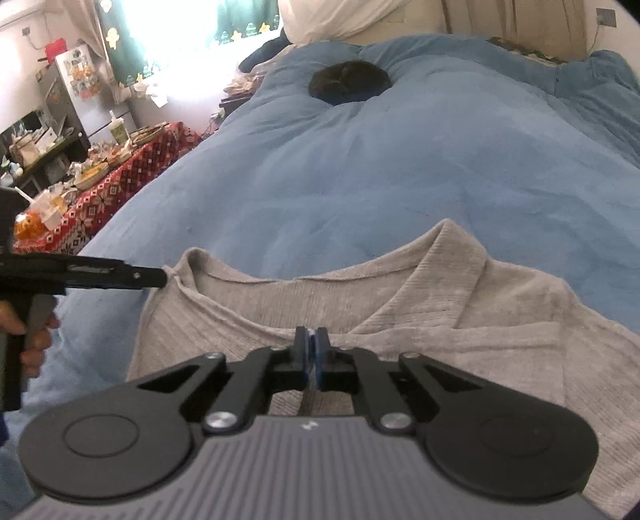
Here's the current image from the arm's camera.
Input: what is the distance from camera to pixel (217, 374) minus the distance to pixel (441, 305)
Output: -91 mm
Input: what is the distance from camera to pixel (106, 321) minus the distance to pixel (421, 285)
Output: 70 mm
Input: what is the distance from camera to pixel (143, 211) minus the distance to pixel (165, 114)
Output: -1601 mm
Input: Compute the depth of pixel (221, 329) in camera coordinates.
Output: 221 mm
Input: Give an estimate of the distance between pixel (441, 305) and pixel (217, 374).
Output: 143 mm
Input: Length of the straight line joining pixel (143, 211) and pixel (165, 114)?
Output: 2185 mm
